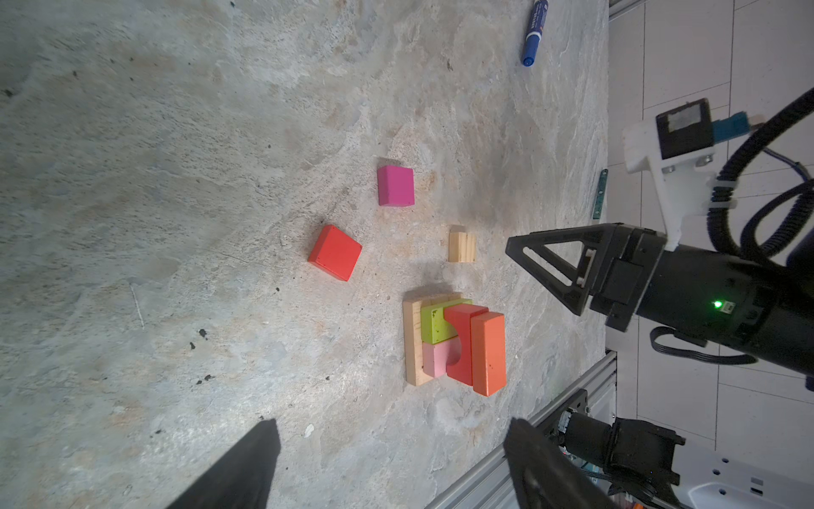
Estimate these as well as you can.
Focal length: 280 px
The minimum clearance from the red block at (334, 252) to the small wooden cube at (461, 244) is 12.2 centimeters.
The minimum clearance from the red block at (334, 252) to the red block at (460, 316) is 9.3 centimeters.
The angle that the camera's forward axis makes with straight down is 41°.
